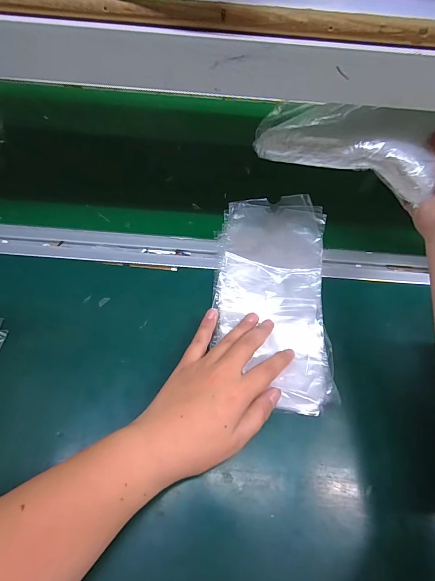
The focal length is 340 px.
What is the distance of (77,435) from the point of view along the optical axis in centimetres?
30.1

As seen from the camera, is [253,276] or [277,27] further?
[253,276]

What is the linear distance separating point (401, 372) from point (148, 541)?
280 millimetres

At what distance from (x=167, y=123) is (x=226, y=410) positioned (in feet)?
1.546

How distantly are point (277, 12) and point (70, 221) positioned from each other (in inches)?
12.46

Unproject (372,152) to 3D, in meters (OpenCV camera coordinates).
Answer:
(0.134, -0.119, 0.294)

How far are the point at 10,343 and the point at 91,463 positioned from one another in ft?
0.523

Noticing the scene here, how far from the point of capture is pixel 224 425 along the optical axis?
257 millimetres

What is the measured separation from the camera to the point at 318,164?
33.1cm

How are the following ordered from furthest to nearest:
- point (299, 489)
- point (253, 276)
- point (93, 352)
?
point (253, 276) → point (93, 352) → point (299, 489)

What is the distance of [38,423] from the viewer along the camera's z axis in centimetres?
30.1

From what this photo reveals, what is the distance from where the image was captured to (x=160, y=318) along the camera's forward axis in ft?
1.168

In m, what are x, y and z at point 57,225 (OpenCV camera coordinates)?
(-0.197, -0.080, 0.420)

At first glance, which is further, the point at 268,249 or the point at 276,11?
the point at 268,249

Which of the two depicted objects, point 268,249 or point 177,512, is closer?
point 177,512

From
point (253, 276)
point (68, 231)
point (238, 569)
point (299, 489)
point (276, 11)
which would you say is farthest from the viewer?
point (68, 231)

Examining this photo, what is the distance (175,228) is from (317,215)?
0.171 m

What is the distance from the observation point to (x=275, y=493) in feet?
0.921

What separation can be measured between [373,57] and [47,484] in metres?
0.482

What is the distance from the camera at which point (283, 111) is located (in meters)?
0.355

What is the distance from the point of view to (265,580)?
251 mm

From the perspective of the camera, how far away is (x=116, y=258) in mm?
393

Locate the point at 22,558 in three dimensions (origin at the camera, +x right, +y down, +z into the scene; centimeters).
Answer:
(-11.7, 16.1, 20.4)
